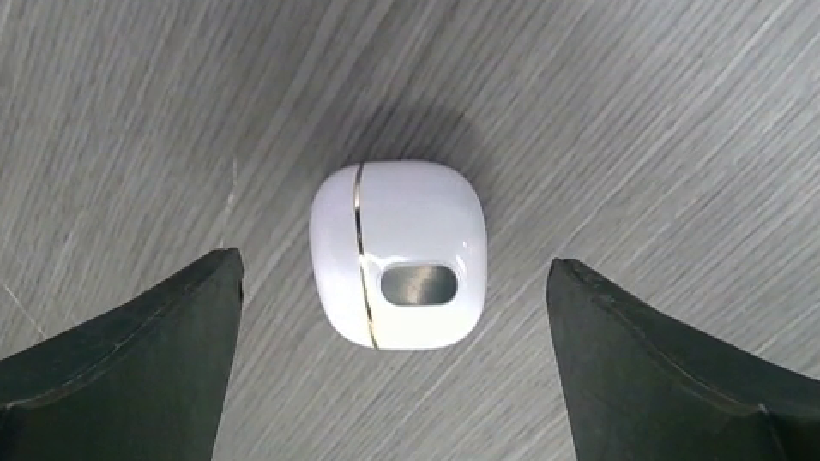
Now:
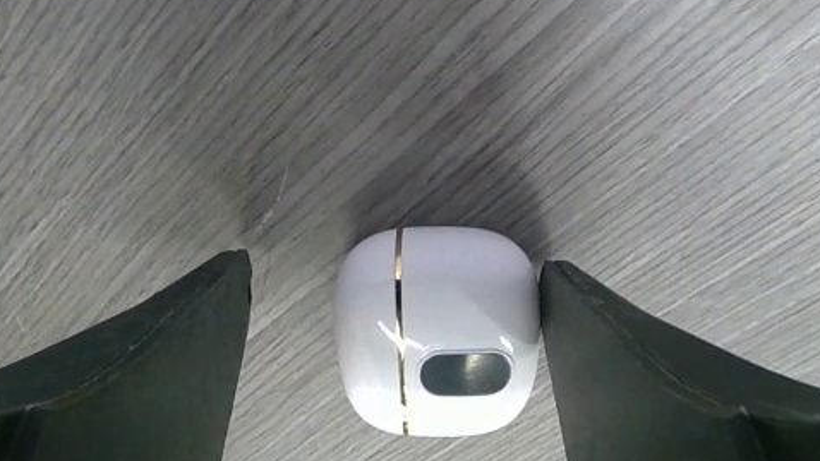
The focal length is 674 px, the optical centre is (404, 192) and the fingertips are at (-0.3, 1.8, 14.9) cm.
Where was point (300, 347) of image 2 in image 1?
[288, 308]
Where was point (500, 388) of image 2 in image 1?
[450, 298]
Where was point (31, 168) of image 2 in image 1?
[53, 191]
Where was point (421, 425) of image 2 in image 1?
[387, 339]
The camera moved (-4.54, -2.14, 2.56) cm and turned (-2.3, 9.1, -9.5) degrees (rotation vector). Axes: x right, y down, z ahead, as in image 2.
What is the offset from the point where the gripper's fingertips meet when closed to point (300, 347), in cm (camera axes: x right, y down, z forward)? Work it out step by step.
Match in image 1: (288, 308)
Lens distortion: small
With the camera's turn undone = (288, 308) rotated by (2.3, -9.1, 9.5) degrees = (159, 254)
Shift in x = 159 - 300 = -141 px
Pixels from centre = 159 - 404 = -245 px
Depth = (focal length × move right - pixels from centre × move ahead) / shift = (674 × (-4.54) - (-245) × 2.56) / (-141) = (-3059.96 - (-627.2)) / (-141) = -2432.76 / (-141) = 17.3 cm
Right of the camera = (x - centre x) × depth / focal length = (300 - 404) × 17.3 / 674 = -2.7 cm
Down from the camera = (y - centre y) × depth / focal length = (347 - 192) × 17.3 / 674 = 4.0 cm
Offset = (right, down, depth) - fingertips = (-2.7, 4.0, 17.3) - (-0.3, 1.8, 14.9) = (-2.4, 2.2, 2.4) cm
If I closed now, would that point be between the fingertips? no
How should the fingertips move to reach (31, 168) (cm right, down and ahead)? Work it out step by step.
Match in image 1: (53, 191)
Lens distortion: small
With the camera's turn undone = (53, 191) rotated by (2.3, -9.1, 9.5) degrees = (-89, 89)
Shift in x = -89 - 31 = -120 px
Pixels from centre = -89 - 404 = -493 px
Depth = (focal length × move right - pixels from centre × move ahead) / shift = (674 × (-4.54) - (-493) × 2.56) / (-120) = (-3059.96 - (-1262.08)) / (-120) = -1797.88 / (-120) = 15.0 cm
Right of the camera = (x - centre x) × depth / focal length = (31 - 404) × 15.0 / 674 = -8.3 cm
Down from the camera = (y - centre y) × depth / focal length = (168 - 192) × 15.0 / 674 = -0.5 cm
Offset = (right, down, depth) - fingertips = (-8.3, -0.5, 15.0) - (-0.3, 1.8, 14.9) = (-8.0, -2.3, 0.1) cm
If I closed now, would that point be between the fingertips? no
